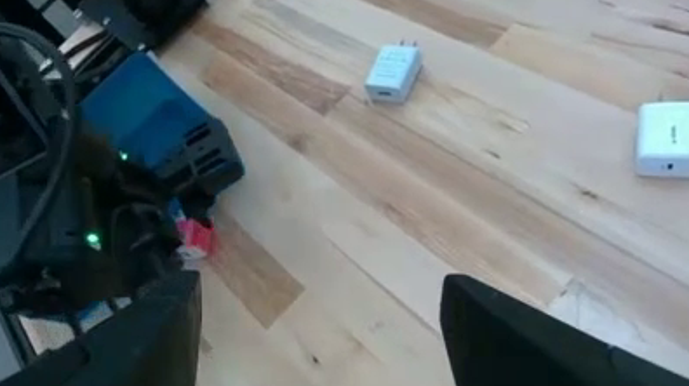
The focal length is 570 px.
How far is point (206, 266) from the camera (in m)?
0.522
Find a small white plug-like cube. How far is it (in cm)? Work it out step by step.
Position in the image: (674, 124)
Opposite edges: (672, 103), (672, 176)
Apparent size = 176 - 103 = 73 px
True size: about 5.0 cm
Depth = focal length * true size / apparent size = 570 * 5.0 / 73 = 39.0 cm
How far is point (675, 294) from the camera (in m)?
0.352
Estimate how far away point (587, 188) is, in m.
0.408
